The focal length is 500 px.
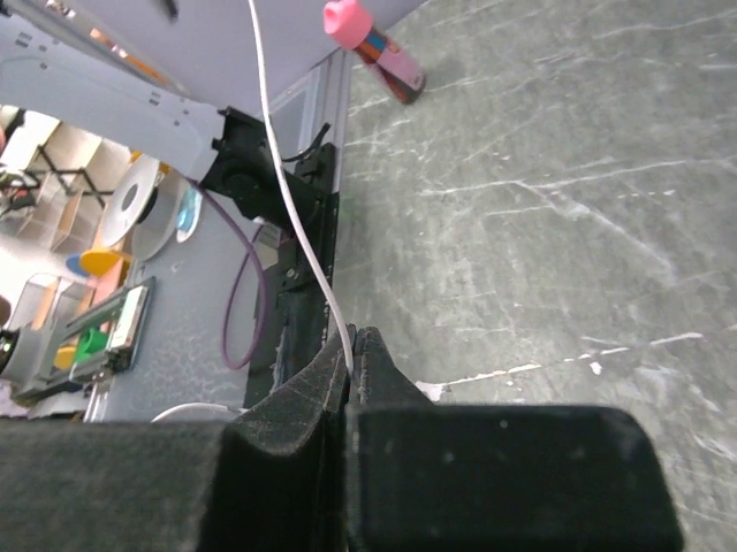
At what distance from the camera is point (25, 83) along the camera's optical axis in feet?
1.352

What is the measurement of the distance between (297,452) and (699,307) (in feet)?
1.051

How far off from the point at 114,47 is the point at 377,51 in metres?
0.479

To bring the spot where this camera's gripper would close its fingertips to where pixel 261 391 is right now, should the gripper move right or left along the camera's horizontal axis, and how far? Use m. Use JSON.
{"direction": "left", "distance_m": 0.111}

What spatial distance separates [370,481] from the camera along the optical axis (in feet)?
0.102

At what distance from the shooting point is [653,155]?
1.143 ft

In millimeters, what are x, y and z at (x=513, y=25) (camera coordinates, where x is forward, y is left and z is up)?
(506, -149, 257)

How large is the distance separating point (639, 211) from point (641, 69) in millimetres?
127

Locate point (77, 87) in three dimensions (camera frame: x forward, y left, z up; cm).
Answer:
(42.6, 24.7, 16.0)

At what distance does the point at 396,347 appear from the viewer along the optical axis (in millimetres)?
440

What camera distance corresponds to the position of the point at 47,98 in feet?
1.397

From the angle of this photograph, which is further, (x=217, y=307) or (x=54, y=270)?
(x=54, y=270)

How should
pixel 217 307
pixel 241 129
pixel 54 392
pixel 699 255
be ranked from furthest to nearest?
pixel 54 392 → pixel 217 307 → pixel 241 129 → pixel 699 255

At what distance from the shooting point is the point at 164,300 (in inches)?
31.97

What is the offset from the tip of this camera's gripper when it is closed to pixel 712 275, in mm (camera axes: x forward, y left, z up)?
(145, -210, 18)

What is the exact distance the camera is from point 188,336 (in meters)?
0.706

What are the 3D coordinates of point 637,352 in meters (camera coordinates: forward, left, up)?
(0.305, -0.167, -0.048)

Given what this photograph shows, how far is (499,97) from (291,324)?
317 millimetres

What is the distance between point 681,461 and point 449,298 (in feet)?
0.666

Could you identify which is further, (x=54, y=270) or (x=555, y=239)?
(x=54, y=270)

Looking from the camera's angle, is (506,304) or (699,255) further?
(506,304)

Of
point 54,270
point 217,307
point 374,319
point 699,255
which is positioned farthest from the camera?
point 54,270

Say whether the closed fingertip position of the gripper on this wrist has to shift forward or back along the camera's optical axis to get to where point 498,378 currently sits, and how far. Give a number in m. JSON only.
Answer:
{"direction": "forward", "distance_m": 0.214}

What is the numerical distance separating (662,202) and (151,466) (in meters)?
0.372

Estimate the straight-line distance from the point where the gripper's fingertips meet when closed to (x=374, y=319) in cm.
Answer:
32.5

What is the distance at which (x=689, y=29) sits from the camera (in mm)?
368

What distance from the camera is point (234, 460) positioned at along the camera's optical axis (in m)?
0.037
